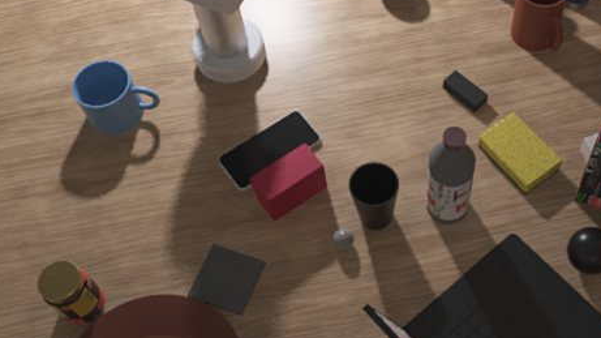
### What's the distance to the surface at (265, 144) from the camera position? (Unit: millimetres)
1254 millimeters

### Of the bottle @ (450, 178) and the surface at (278, 60), which sits deeper in the scene?
the surface at (278, 60)

### In this picture, how far from the camera is the cup @ (374, 191)? (Unit: millimetres)
1167 millimeters

